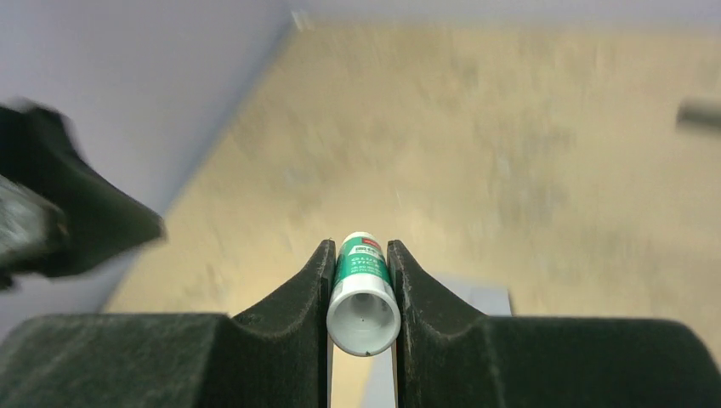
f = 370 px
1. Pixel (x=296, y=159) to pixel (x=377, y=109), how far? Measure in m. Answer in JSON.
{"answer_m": 0.159}
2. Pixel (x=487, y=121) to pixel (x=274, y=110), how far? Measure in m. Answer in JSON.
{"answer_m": 0.403}
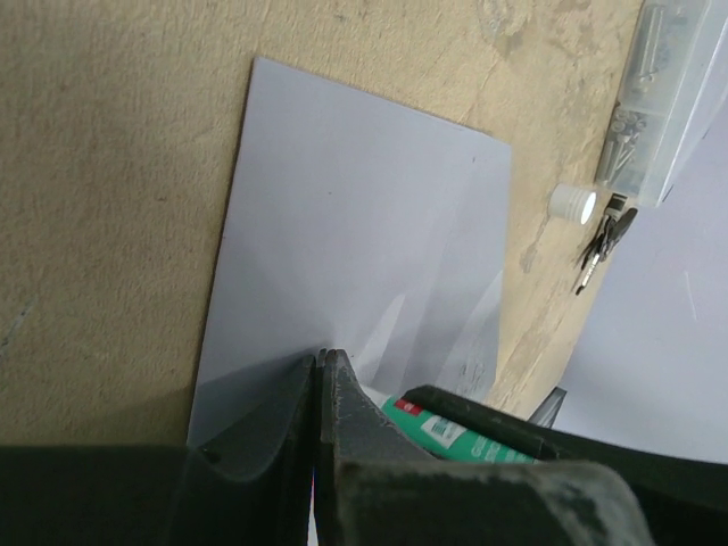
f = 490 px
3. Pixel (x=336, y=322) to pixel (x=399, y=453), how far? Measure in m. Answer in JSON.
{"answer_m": 0.076}
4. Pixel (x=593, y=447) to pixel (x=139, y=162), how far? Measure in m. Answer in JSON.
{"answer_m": 0.147}
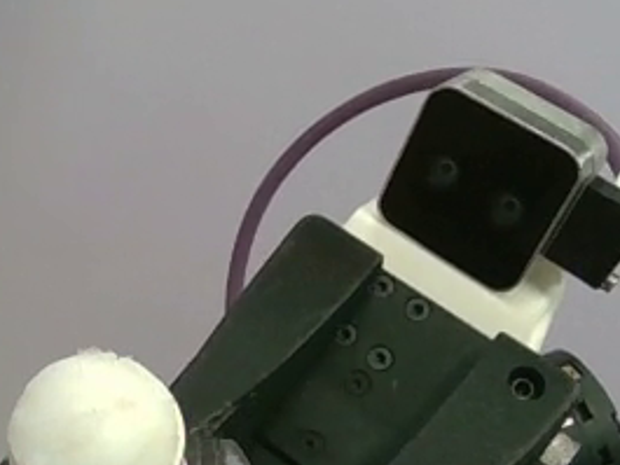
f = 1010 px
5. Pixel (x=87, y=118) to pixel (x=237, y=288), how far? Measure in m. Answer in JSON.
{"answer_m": 0.170}
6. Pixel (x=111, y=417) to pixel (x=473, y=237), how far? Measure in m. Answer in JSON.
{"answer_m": 0.174}
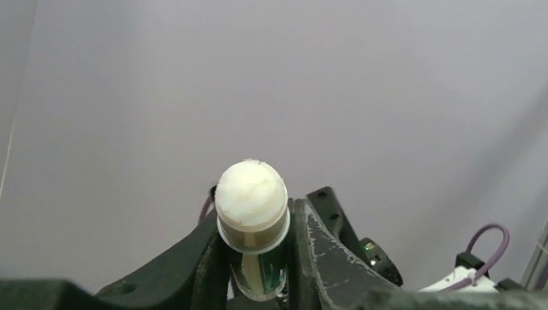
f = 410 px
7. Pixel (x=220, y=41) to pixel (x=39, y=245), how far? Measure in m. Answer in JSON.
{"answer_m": 0.569}
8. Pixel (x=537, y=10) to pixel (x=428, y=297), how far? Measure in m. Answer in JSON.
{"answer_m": 0.799}
